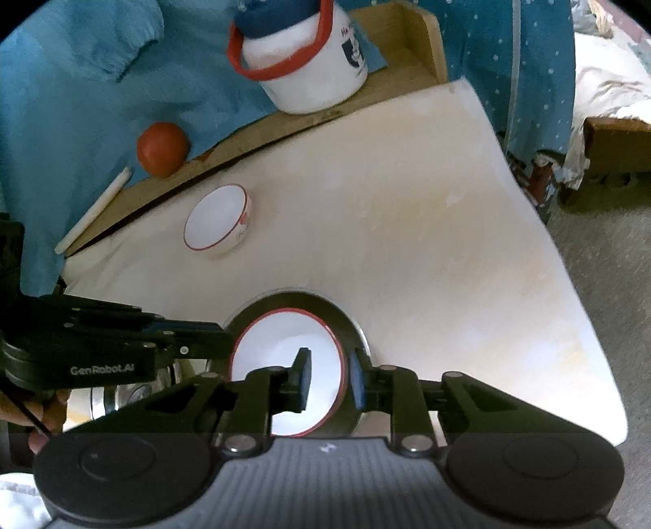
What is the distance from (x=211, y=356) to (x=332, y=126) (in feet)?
0.816

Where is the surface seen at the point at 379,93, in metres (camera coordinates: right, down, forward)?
(0.052, -0.189, 0.258)

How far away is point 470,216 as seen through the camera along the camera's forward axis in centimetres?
23.7

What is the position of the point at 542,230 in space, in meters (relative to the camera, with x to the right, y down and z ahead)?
(0.182, -0.044, 0.206)

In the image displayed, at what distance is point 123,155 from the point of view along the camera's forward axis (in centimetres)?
37.2

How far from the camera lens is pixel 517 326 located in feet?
0.617

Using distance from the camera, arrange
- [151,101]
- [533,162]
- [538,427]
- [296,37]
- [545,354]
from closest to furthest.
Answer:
[538,427], [545,354], [296,37], [151,101], [533,162]

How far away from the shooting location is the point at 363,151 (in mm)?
290

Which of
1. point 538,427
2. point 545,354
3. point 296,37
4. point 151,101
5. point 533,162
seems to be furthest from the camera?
point 533,162

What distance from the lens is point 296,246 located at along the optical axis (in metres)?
0.295

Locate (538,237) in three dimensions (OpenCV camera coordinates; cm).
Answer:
(17.6, -3.7, 20.6)

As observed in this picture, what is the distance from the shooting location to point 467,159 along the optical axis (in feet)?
0.804

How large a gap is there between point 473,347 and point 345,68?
267 millimetres

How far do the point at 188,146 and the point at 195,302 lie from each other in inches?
7.93

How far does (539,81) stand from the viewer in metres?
0.244

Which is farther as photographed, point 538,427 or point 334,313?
point 334,313

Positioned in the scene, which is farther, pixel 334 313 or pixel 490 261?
pixel 490 261

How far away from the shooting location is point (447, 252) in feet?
0.765

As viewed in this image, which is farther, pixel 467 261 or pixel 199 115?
pixel 199 115

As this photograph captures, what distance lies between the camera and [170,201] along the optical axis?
0.406 meters

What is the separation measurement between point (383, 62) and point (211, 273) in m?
0.311

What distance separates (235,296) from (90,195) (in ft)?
1.263

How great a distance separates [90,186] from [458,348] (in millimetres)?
584
